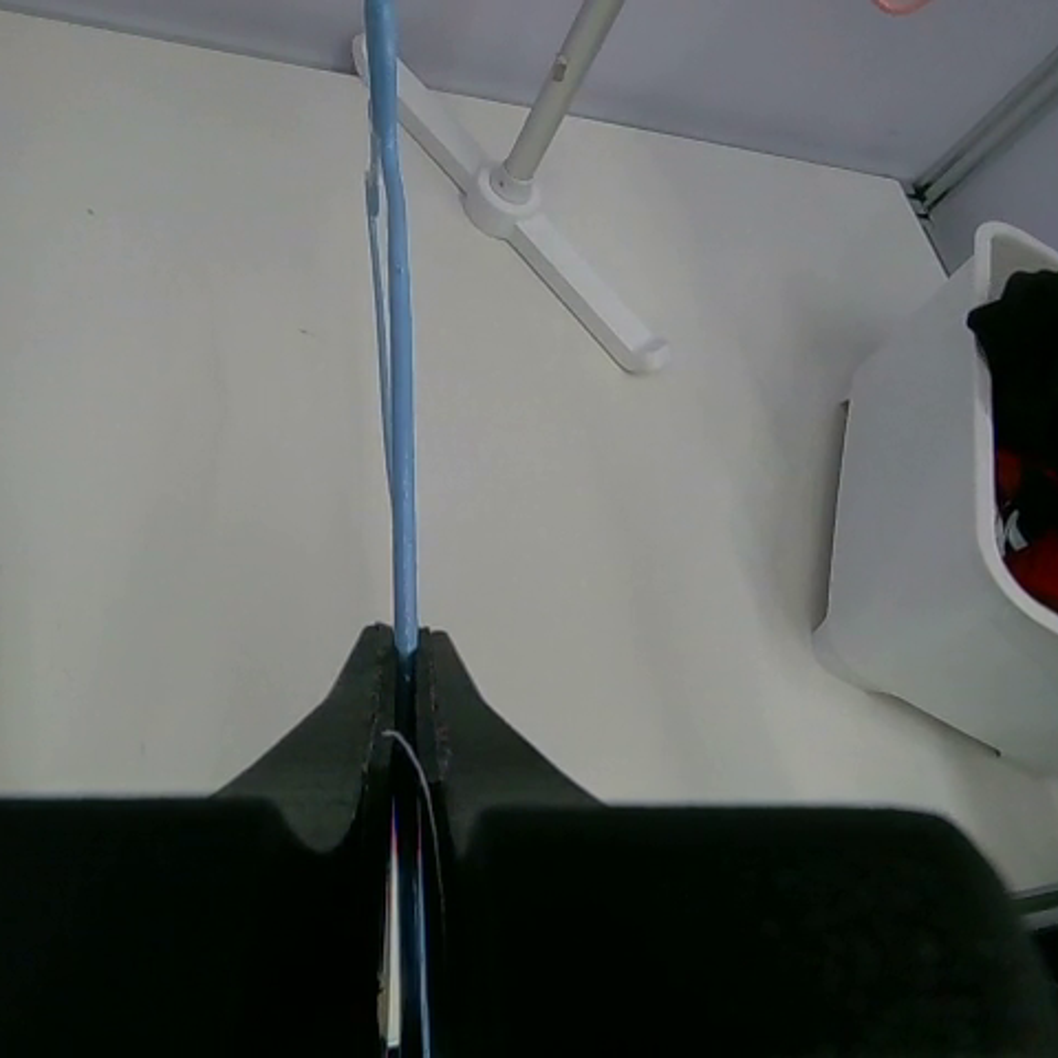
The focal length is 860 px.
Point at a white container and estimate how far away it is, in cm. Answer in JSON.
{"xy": [933, 627], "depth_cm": 50.9}
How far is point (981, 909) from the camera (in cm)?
3.2
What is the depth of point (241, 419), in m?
0.54
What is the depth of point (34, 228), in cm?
54.9
